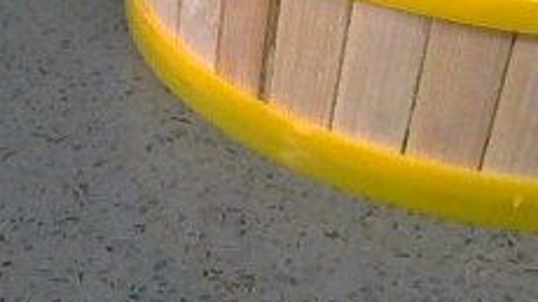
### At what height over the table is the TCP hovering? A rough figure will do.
7 cm

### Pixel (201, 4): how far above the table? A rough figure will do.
3 cm

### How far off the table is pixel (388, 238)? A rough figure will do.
0 cm

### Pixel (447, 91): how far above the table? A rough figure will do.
3 cm

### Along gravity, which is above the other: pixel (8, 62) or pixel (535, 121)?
pixel (535, 121)

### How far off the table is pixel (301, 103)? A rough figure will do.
2 cm

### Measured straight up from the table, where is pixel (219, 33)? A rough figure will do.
3 cm

